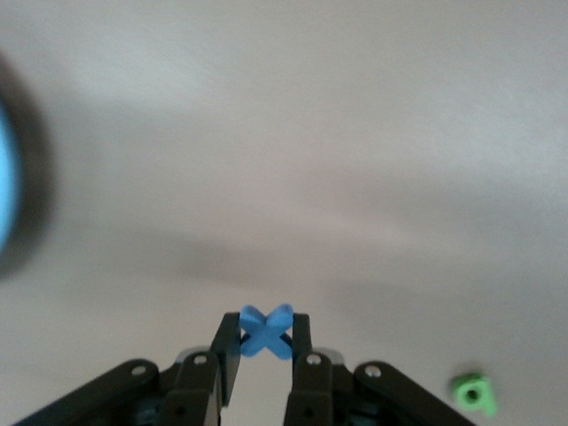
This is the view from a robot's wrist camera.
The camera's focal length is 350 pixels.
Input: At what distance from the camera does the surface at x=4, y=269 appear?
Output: 256 mm.
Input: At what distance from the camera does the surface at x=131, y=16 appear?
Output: 208 mm.
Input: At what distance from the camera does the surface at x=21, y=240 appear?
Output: 249 mm.
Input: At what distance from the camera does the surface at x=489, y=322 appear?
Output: 239 mm.
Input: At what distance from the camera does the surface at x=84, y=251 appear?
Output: 248 mm.
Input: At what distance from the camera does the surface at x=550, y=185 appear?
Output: 214 mm.
